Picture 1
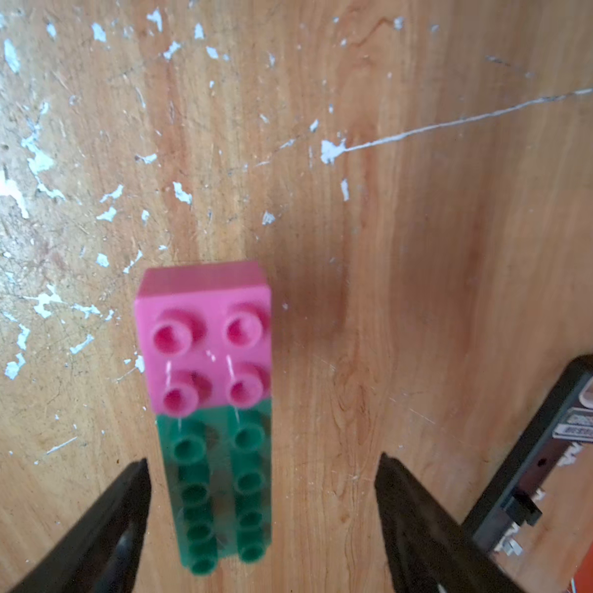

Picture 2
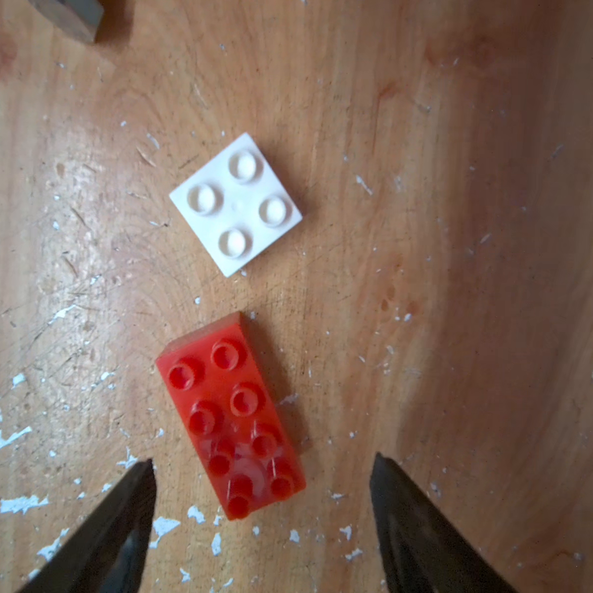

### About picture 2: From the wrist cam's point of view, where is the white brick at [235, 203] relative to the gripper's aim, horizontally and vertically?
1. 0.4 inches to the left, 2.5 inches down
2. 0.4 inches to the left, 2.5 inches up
2

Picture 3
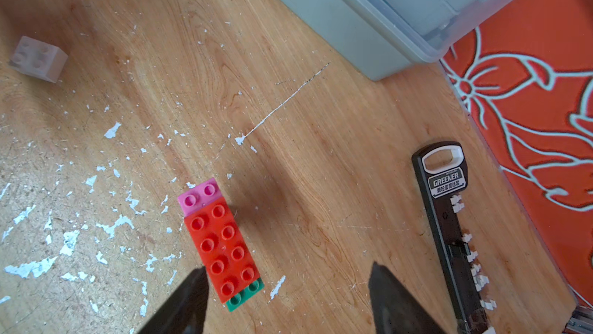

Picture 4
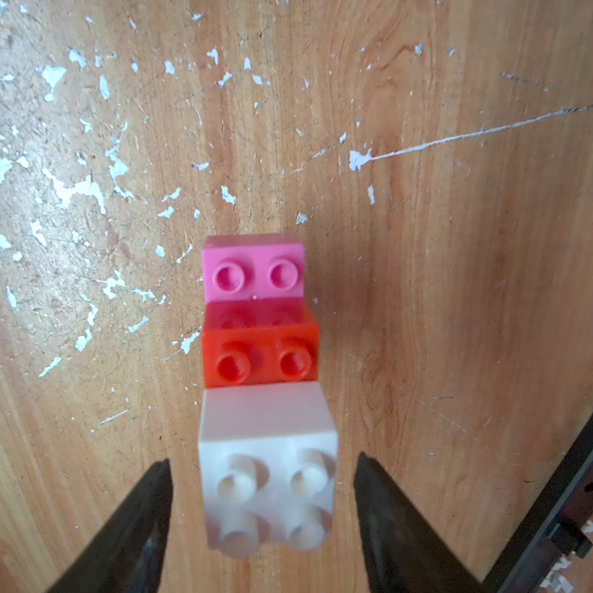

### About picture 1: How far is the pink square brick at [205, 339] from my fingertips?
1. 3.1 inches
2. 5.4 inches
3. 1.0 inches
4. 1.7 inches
4

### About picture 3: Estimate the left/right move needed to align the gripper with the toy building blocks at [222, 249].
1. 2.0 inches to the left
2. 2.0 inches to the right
1

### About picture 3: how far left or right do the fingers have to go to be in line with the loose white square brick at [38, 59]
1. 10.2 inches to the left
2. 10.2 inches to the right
1

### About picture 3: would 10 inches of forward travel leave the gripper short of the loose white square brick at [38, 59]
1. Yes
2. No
2

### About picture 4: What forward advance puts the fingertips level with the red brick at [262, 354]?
0.4 inches.

